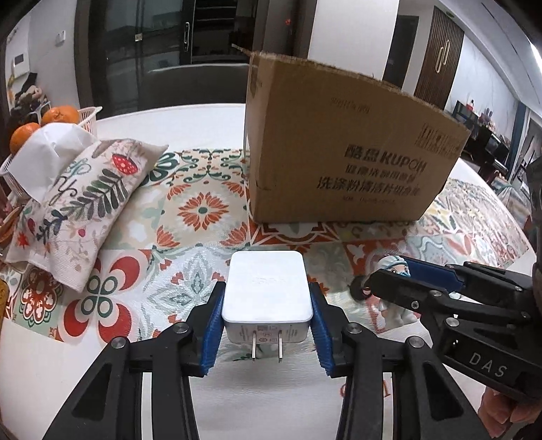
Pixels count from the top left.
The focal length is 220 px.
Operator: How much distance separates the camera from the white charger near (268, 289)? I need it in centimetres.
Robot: 10.3
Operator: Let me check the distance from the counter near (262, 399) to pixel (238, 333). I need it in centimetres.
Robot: 6.3
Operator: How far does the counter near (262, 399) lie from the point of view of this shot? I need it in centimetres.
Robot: 10.5
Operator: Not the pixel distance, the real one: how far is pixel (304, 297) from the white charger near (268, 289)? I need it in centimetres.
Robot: 1.9
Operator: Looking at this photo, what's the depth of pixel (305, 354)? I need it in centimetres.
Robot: 13.0
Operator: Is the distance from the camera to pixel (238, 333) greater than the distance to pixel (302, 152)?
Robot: No
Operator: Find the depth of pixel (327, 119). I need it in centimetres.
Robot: 13.9
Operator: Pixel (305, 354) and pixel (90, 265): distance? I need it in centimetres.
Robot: 18.1
